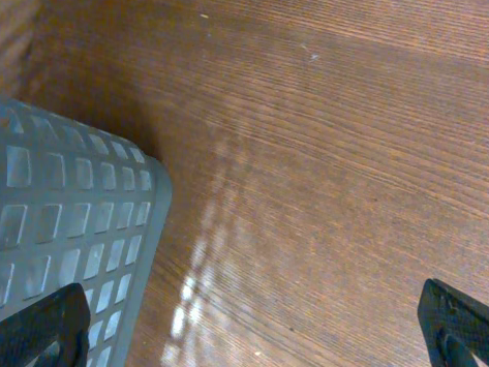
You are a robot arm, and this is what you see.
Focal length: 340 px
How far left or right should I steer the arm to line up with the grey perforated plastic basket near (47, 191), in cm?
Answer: The off-center distance of the grey perforated plastic basket near (47, 191) from the gripper centerline is 12 cm to the left.
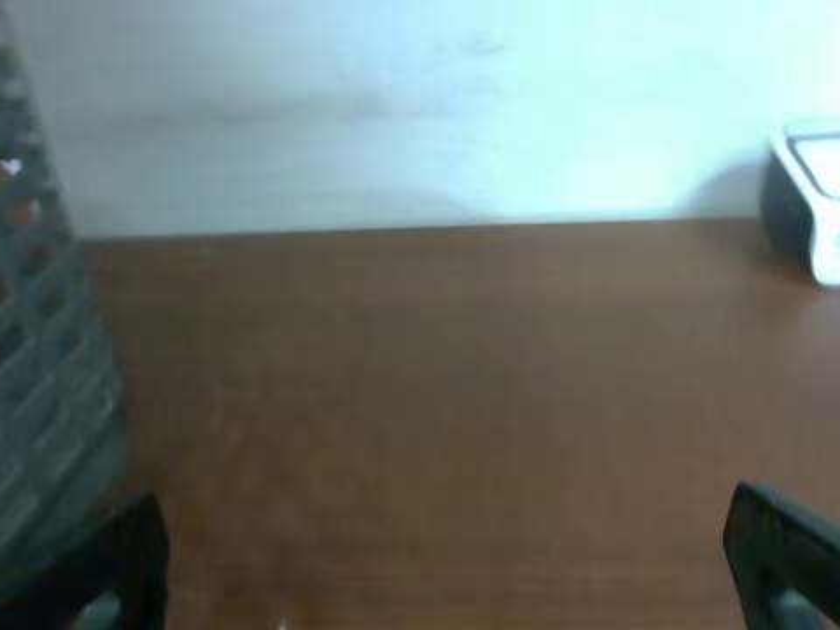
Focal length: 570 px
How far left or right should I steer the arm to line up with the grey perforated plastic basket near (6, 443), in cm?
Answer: The off-center distance of the grey perforated plastic basket near (6, 443) from the gripper centerline is 20 cm to the left.
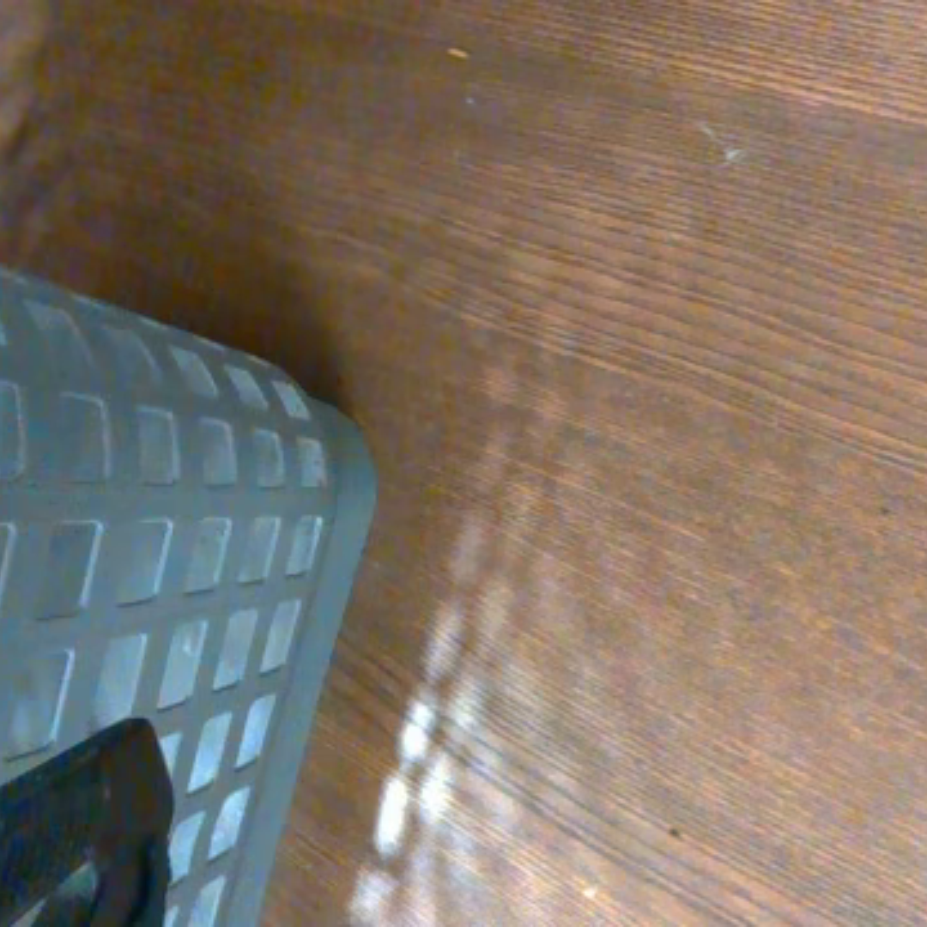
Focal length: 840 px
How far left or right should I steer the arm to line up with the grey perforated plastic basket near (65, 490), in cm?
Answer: The off-center distance of the grey perforated plastic basket near (65, 490) from the gripper centerline is 12 cm to the left.
